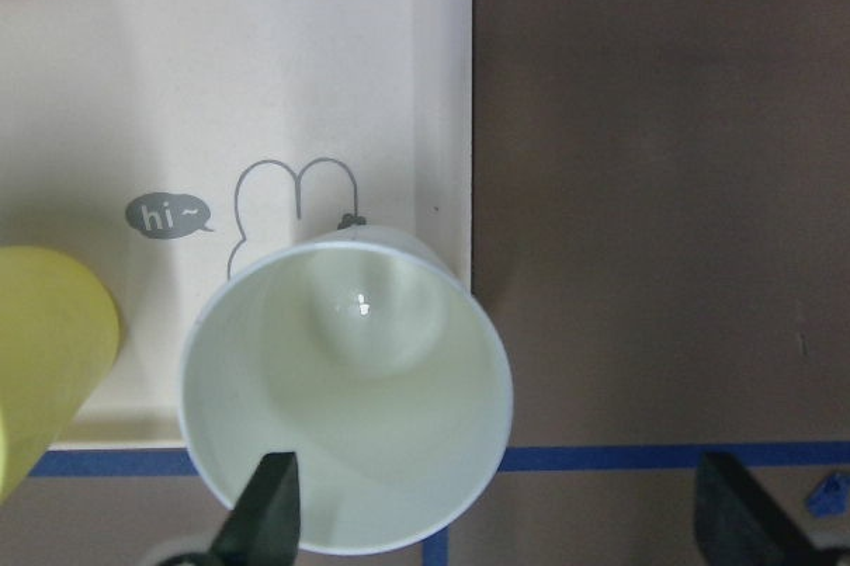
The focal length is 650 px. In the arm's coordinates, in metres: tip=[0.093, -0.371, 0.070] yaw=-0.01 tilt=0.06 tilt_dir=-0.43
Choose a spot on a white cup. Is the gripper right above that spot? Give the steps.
White cup: at (344, 354)
Where the gripper would land: (503, 465)
Error right in the picture ~ -0.047 m
Error up in the picture ~ 0.004 m
Picture right, in the arm's axes = (cos(yaw), sin(yaw)) = (cos(-0.01), sin(-0.01)) = (1.000, -0.010)
Picture up, in the arm's axes = (-sin(yaw), cos(yaw)) = (0.010, 1.000)
Move = error right * picture right + error up * picture up = -0.047 * (1.000, -0.010) + 0.004 * (0.010, 1.000) = (-0.047, 0.004) m
Goal = tip + move = (0.093, -0.371) + (-0.047, 0.004) = (0.046, -0.367) m
Distance to move = sqrt((-0.047)**2 + 0.004**2) = 0.047 m
Lined up (within 0.02 m)? 0.047 >= 0.02, so no
